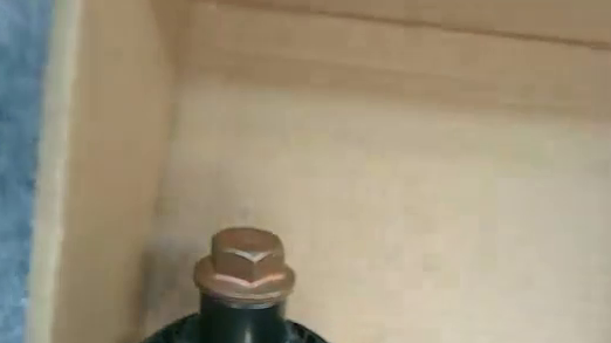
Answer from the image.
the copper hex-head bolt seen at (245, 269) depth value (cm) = 10.3
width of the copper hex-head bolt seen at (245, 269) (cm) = 1.8
